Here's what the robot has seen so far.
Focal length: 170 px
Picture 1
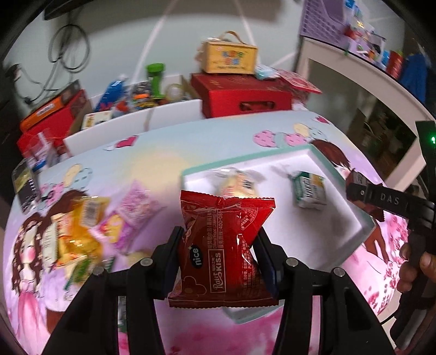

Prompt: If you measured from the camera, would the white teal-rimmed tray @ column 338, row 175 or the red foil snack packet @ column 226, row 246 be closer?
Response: The red foil snack packet

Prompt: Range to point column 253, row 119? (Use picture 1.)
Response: 42.8 centimeters

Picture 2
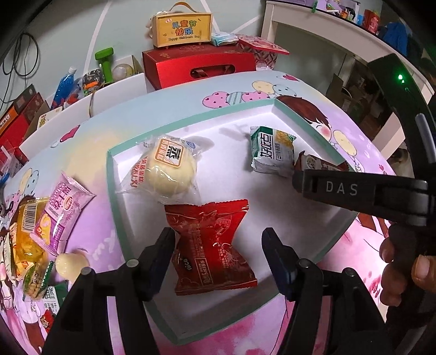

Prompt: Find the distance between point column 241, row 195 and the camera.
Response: 19.0 centimeters

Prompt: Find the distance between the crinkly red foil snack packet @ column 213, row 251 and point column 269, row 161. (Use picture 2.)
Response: 12.1 centimeters

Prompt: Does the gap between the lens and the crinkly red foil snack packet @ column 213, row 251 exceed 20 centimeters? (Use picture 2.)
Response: No

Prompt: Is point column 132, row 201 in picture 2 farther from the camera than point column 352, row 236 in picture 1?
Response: No

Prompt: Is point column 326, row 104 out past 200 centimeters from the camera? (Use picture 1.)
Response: No

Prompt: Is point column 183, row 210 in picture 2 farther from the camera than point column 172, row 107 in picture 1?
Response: No

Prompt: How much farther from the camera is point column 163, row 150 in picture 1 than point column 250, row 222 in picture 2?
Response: 15.7 centimeters

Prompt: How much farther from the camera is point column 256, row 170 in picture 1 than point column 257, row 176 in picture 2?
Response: 10.2 centimeters

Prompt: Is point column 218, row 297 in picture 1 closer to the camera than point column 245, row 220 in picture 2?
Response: Yes

